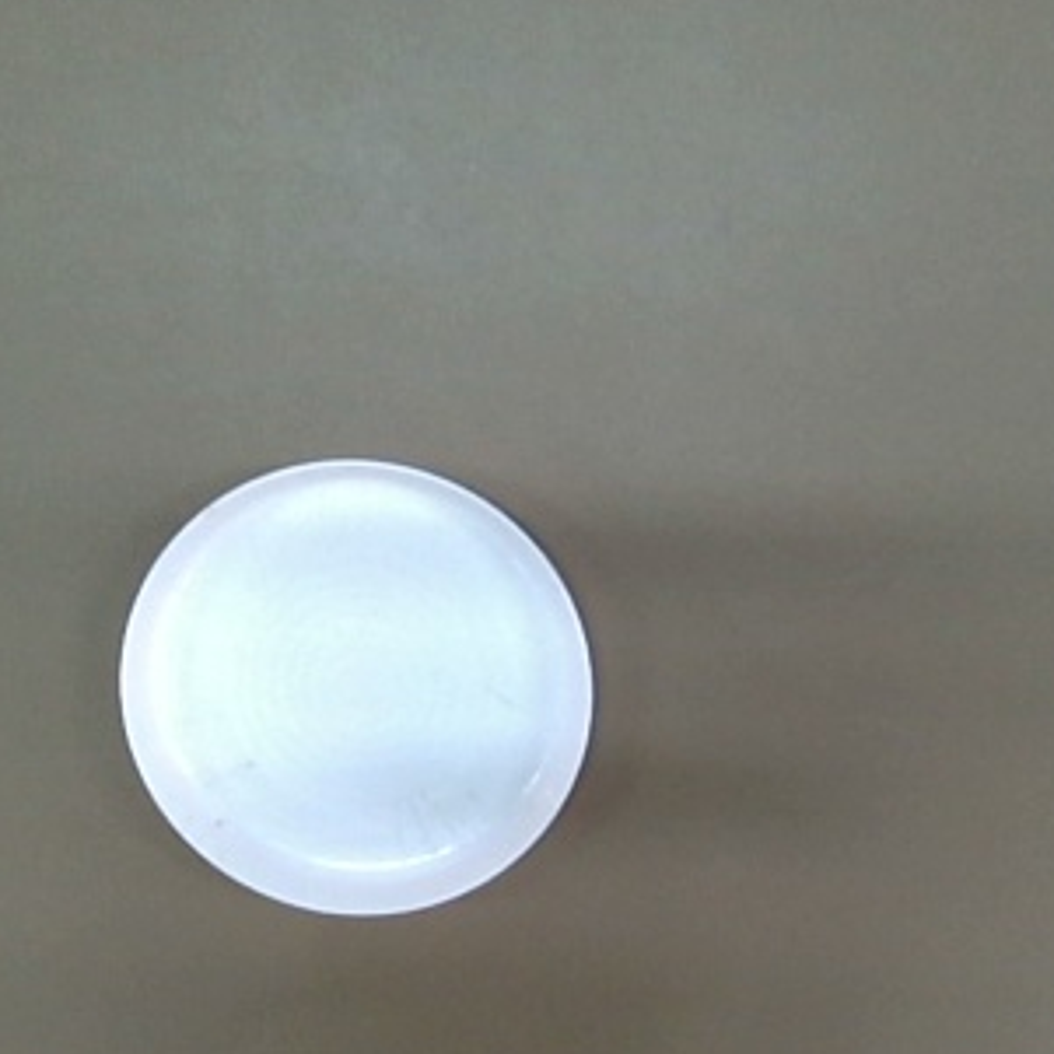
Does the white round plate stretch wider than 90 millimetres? yep
